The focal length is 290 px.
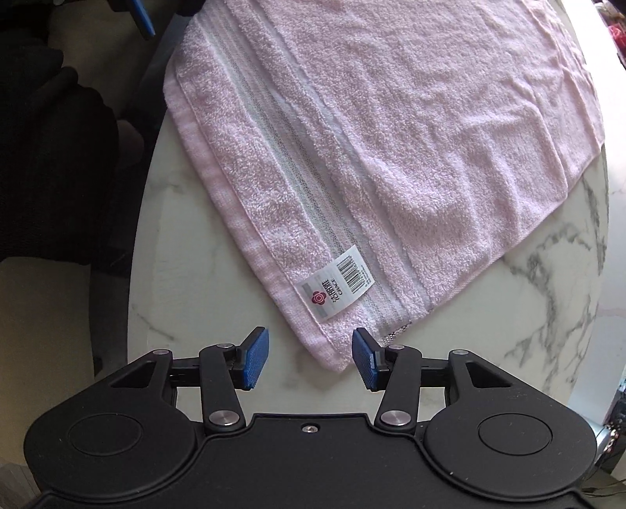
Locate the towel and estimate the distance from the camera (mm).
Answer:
(391, 129), 187 mm

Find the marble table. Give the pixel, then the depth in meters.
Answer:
(528, 282), 0.232 meters

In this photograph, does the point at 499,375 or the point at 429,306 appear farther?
the point at 429,306

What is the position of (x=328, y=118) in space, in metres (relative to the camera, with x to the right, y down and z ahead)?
(0.010, -0.095, 0.177)

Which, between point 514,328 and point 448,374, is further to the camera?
point 514,328

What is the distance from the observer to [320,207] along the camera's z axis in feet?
0.605

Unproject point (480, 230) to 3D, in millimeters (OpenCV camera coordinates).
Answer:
(136, -26, 208)

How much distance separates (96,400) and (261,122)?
6.93 inches

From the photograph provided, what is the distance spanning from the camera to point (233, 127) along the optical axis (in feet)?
0.548

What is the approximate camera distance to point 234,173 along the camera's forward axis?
169 millimetres

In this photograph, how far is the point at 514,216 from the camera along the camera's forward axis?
208mm

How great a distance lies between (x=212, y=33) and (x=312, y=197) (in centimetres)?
14.7

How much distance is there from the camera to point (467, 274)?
20.8 cm

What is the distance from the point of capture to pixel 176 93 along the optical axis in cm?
15.9

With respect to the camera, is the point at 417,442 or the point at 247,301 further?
the point at 247,301

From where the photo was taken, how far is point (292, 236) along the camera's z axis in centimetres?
18.0

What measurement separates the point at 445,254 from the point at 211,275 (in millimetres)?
166

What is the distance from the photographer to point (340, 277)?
186 mm

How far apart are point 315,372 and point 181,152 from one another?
17.5 centimetres
